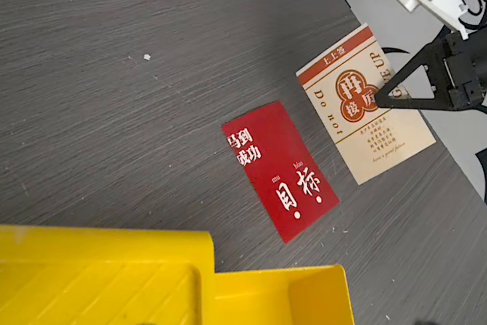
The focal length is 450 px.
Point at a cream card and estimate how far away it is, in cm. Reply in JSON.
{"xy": [370, 123], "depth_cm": 48.5}
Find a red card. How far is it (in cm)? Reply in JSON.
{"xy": [280, 171], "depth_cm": 52.7}
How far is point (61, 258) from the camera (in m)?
0.162
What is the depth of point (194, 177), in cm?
46.4
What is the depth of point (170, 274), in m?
0.181
